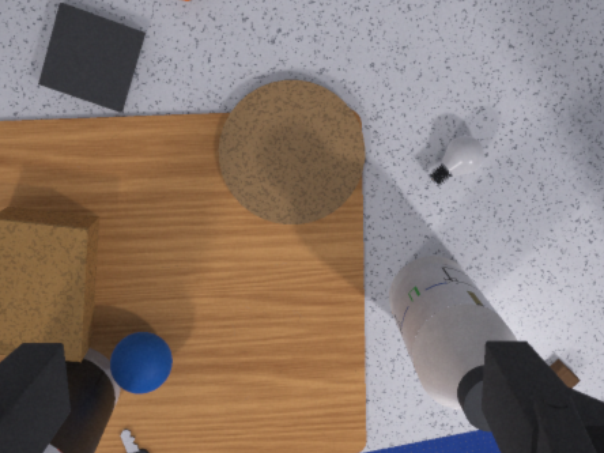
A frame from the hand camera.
Based on this photo, what's the distance between the box near (x=42, y=280) and the coaster near (x=291, y=151) in m? Roughly is fine. Use a full sentence.
Answer: The straight-line distance between the box near (x=42, y=280) and the coaster near (x=291, y=151) is 0.17m.
Based on this photo, what's the distance between the point at (x=312, y=260) and the bulb near (x=459, y=159) in m? Roughly is fine. Use a full sentence.
Answer: The distance separating the point at (x=312, y=260) and the bulb near (x=459, y=159) is roughly 0.12m.
Give me the direct distance from the point at (x=448, y=396) to the ball near (x=140, y=362). Report lengths in m. Roughly is fine. Use a full sentence.
Answer: The Euclidean distance from the point at (x=448, y=396) to the ball near (x=140, y=362) measures 0.19m.
Let me know the depth of the box near (x=42, y=280). Report lengths in m. Roughly is fine. Use a full sentence.
Answer: The box near (x=42, y=280) is at a depth of 0.42m.
Give the depth of the bottle near (x=446, y=331) relative to the camera. Report lengths in m. Roughly is fine. Use a full sentence.
Answer: The bottle near (x=446, y=331) is at a depth of 0.36m.
